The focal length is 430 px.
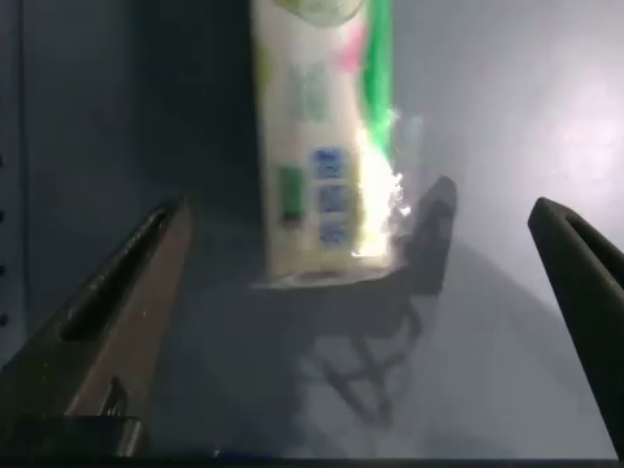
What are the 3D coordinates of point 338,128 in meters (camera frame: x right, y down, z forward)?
(0.008, -0.032, 0.127)

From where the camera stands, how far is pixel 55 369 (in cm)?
7.0

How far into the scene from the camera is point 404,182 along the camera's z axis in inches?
6.76

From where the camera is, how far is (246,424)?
20.0 centimetres

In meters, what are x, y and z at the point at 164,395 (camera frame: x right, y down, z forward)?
(-0.070, 0.077, 0.203)

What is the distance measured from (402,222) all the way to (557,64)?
0.09 m

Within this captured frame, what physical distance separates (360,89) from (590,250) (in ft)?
0.25

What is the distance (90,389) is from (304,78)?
3.78 inches

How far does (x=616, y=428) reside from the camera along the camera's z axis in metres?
0.08

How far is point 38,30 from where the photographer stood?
0.18m

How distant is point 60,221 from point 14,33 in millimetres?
83

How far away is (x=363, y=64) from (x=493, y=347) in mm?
129

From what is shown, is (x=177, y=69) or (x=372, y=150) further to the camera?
(x=177, y=69)

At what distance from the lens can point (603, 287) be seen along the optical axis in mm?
86

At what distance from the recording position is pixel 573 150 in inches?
6.51

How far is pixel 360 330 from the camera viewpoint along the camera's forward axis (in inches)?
7.37

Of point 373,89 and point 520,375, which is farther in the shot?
point 520,375

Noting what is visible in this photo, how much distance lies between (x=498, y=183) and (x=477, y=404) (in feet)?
0.32

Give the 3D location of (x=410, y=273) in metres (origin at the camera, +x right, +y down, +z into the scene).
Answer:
(0.042, 0.017, 0.179)

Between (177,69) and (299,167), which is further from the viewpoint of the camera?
(177,69)

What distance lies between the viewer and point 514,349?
0.18 metres
